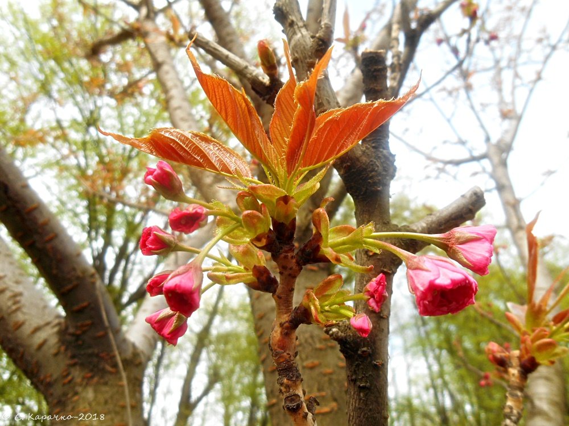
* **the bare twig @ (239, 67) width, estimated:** 0.3 inches
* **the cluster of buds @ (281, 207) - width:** 4.7 inches
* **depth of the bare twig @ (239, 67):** 8.7 inches
